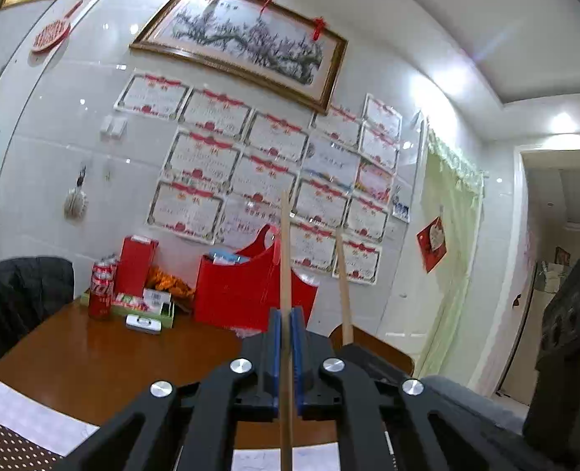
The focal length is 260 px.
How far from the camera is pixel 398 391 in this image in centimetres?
6.2

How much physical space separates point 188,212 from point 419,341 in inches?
72.78

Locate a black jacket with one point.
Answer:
(3, 301)

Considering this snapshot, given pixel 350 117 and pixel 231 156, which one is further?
pixel 350 117

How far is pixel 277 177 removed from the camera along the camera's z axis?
1051 mm

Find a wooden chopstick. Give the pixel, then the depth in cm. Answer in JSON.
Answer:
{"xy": [285, 260], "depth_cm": 14.8}

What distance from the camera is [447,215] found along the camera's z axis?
1.703 metres

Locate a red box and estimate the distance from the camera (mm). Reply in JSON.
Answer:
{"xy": [239, 289], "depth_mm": 802}

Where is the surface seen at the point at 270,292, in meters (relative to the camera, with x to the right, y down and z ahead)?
(-0.064, 0.189, 0.835)

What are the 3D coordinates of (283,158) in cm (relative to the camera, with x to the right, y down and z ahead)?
(-2.4, -32.5, 105.6)

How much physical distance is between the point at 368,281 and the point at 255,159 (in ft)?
2.672

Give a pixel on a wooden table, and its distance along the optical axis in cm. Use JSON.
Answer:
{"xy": [115, 368], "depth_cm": 35.1}

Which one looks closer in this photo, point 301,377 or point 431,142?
point 301,377

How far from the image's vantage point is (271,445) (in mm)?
301

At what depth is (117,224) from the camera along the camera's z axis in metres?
0.804

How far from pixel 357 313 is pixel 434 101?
5.313 ft

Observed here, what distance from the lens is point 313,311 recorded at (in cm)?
114.9

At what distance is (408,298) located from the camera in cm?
156.1

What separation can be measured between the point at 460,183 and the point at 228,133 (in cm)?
168.6

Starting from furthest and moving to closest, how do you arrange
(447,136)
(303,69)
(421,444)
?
(447,136), (303,69), (421,444)

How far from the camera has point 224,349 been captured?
628 mm
